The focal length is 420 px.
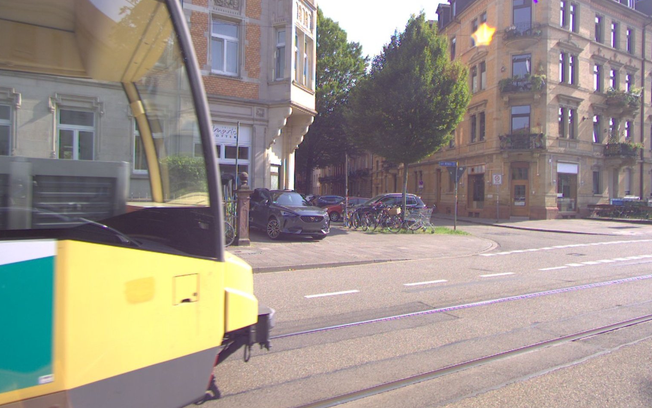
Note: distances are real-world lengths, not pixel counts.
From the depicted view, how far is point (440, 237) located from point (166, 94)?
44.7 feet

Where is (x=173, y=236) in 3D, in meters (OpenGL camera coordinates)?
(-0.86, -0.17, -2.35)

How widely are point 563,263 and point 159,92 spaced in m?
10.1

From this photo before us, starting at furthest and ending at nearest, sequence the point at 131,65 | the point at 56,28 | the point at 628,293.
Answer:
1. the point at 628,293
2. the point at 131,65
3. the point at 56,28

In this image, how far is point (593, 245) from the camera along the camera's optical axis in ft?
48.0

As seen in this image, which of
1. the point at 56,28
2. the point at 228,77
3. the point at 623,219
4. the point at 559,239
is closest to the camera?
the point at 56,28

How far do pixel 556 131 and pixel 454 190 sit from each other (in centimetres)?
821

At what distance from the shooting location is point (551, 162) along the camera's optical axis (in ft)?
97.1

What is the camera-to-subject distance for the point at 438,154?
3783 centimetres

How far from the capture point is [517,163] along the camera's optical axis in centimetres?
2946

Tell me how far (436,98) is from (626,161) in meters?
24.6

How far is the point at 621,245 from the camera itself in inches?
598

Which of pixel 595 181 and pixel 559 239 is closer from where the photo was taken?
pixel 559 239

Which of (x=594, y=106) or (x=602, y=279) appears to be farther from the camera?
(x=594, y=106)

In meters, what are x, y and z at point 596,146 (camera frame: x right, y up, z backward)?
(20.29, 4.16, -32.91)

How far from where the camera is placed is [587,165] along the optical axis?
32.7m

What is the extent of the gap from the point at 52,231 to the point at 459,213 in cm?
3390

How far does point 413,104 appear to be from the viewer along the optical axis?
672 inches

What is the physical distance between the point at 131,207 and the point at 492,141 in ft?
101

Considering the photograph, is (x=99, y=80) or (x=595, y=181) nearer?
(x=99, y=80)

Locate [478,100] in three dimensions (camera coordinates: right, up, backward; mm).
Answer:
(10936, 7156, -30873)

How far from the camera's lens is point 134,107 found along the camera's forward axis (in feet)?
13.4

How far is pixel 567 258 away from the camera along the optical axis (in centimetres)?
1131
